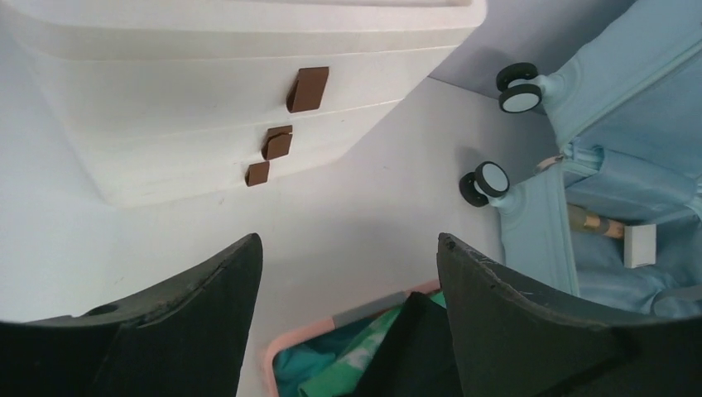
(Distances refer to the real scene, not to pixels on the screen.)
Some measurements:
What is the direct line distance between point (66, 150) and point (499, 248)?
Roughly 543 mm

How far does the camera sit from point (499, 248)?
Roughly 535 mm

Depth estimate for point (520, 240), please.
Roughly 494 mm

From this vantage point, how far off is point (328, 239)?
Roughly 418 mm

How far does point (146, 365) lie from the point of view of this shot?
Roughly 66 mm

